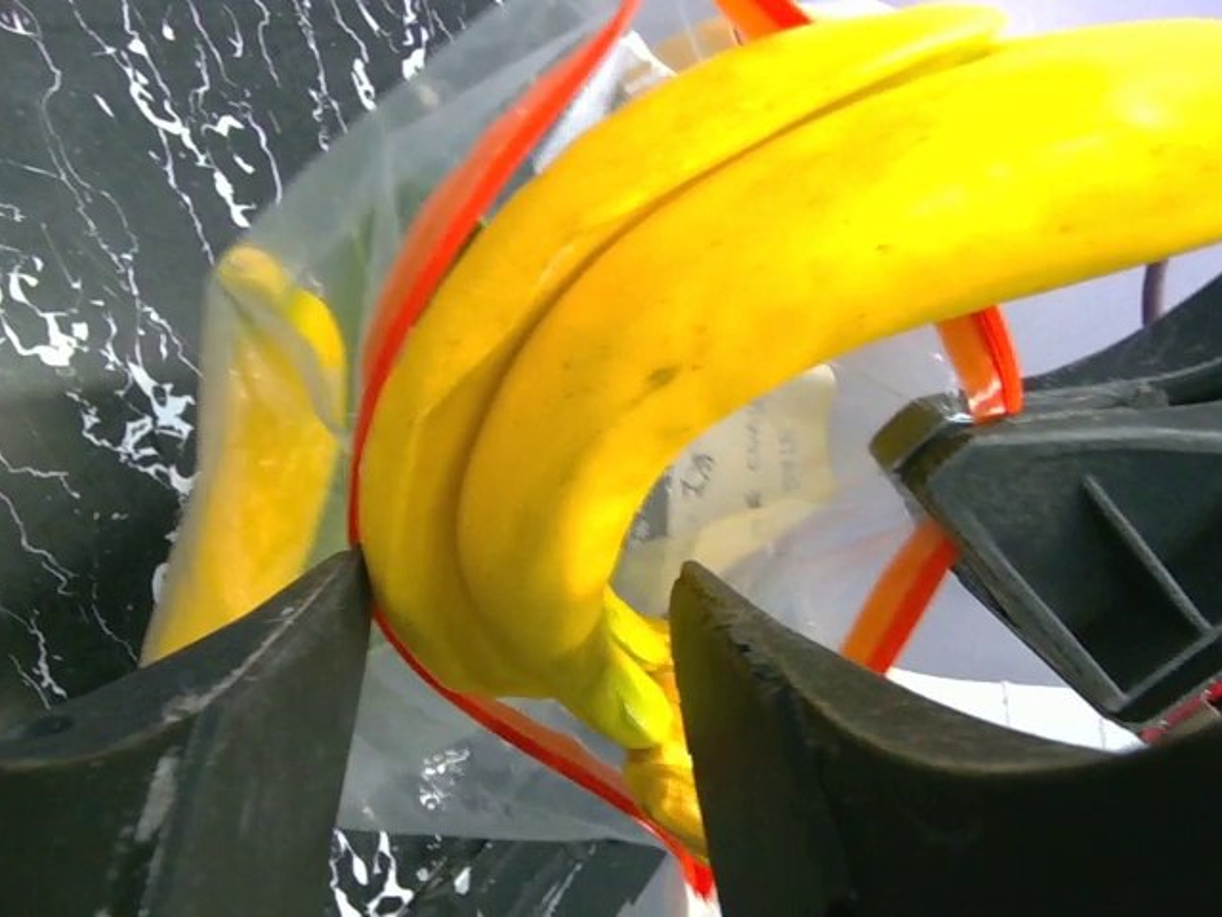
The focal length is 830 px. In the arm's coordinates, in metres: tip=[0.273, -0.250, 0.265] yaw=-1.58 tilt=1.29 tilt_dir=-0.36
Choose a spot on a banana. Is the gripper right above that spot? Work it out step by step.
Banana: pixel (623, 167)
Going straight down, the gripper lands at: (2, 622)
Gap right in the picture ≈ -0.033 m (measured in the arm's xy plane; from this camera angle, the point appears right of the landing spot)
Gap up in the picture ≈ 0.045 m
Picture right, in the arm's axes = (cos(yaw), sin(yaw)) = (cos(-1.58), sin(-1.58)) = (-0.009, -1.000)
Picture up, in the arm's axes = (-sin(yaw), cos(yaw)) = (1.000, -0.009)
Move = gap right × picture right + gap up × picture up = -0.033 × (-0.009, -1.000) + 0.045 × (1.000, -0.009) = (0.045, 0.033) m
New position = tip + move = (0.273, -0.250) + (0.045, 0.033) = (0.318, -0.217) m
Length of the move = √(0.045² + 0.033²) = 0.056 m
Lined up (within 0.02 m)? 0.056 ≥ 0.02, so no
